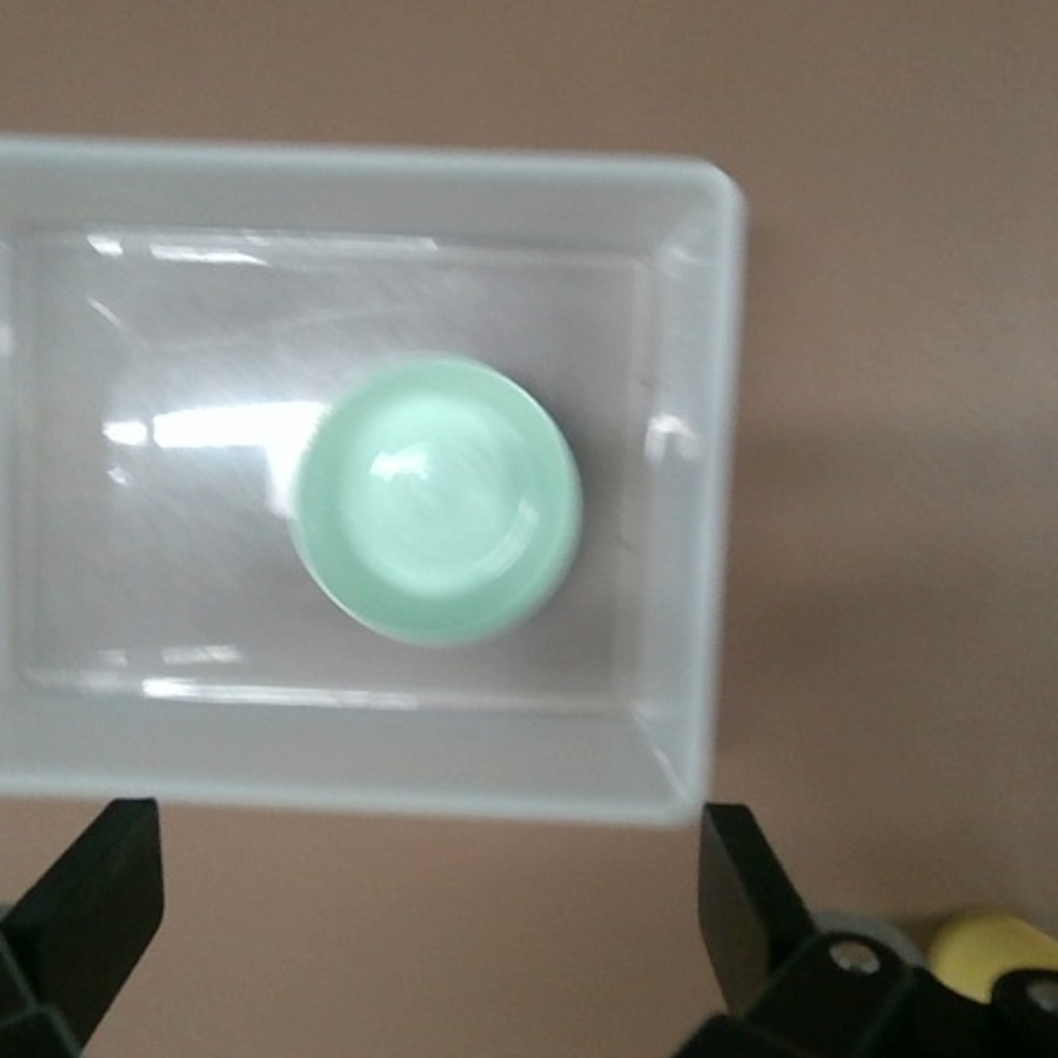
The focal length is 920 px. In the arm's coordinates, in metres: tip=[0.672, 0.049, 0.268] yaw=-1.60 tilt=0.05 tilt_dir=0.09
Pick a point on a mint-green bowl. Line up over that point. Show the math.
Mint-green bowl: pixel (436, 507)
Spot straight below the gripper: (469, 627)
Offset right in the picture ≈ -0.015 m
Offset up in the picture ≈ 0.055 m
Picture right, in the arm's axes = (cos(yaw), sin(yaw)) = (cos(-1.60), sin(-1.60)) = (-0.029, -1.000)
Picture up, in the arm's axes = (-sin(yaw), cos(yaw)) = (1.000, -0.029)
Move = offset right × picture right + offset up × picture up = -0.015 × (-0.029, -1.000) + 0.055 × (1.000, -0.029) = (0.055, 0.013) m
Goal = tip + move = (0.672, 0.049) + (0.055, 0.013) = (0.727, 0.062) m
Length of the move = √(0.055² + 0.013²) = 0.057 m
Lined up before moving (within 0.02 m)? 0.057 ≥ 0.02, so no
